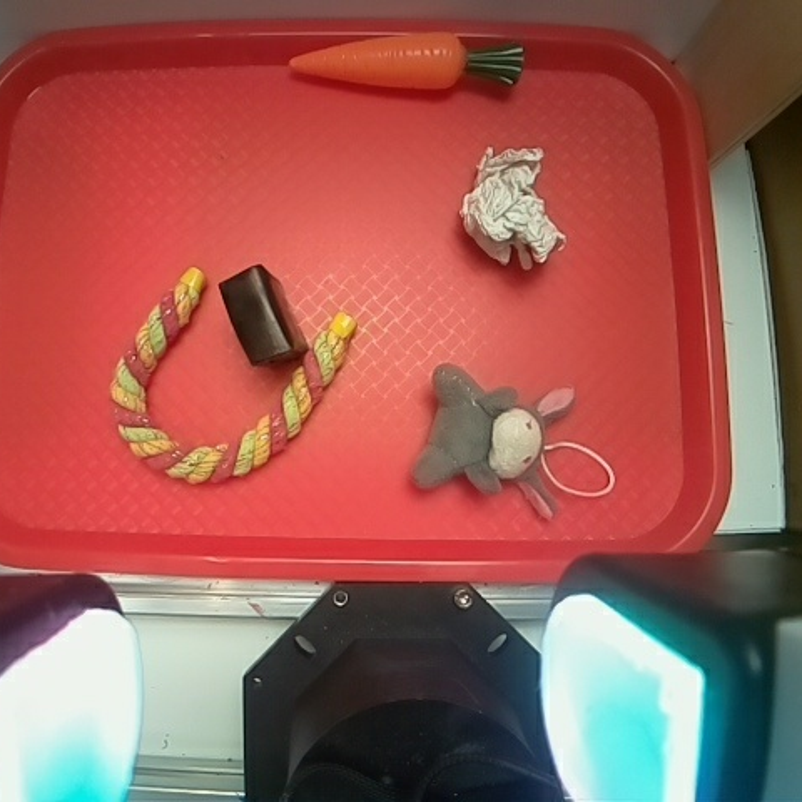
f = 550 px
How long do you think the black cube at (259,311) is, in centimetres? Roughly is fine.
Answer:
4cm
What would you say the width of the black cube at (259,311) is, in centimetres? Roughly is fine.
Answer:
3cm
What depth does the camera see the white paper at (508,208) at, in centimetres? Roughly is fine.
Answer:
26cm
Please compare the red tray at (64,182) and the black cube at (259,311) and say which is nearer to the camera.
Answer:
The black cube
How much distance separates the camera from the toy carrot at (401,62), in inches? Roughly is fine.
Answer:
11in
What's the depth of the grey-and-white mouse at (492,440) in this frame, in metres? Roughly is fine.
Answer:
0.25m
